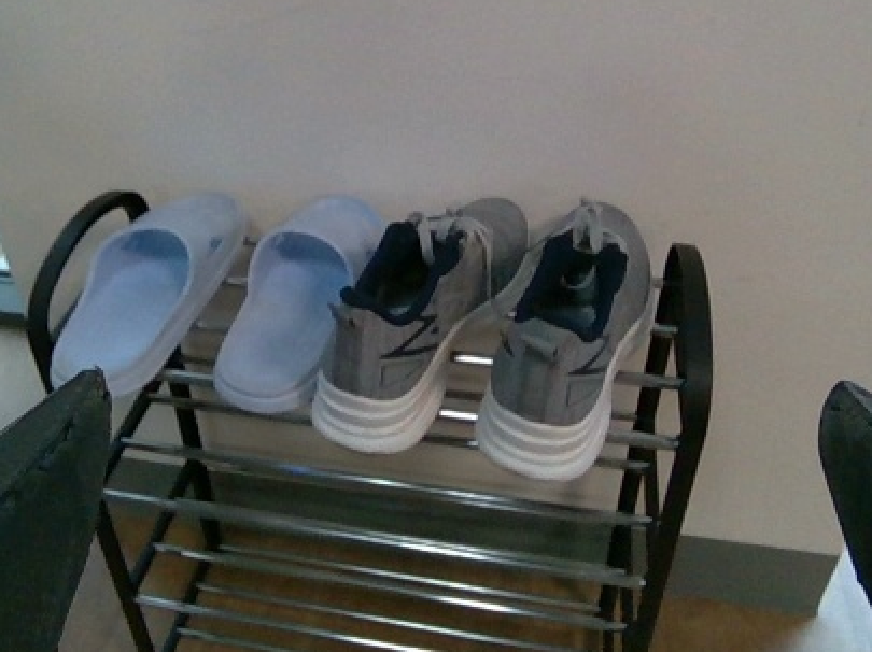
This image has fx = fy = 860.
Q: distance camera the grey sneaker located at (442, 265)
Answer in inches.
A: 21.4 inches.
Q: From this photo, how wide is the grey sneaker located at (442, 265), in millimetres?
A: roughly 74 millimetres
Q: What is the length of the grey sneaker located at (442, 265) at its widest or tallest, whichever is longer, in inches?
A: Around 7.6 inches, longest side.
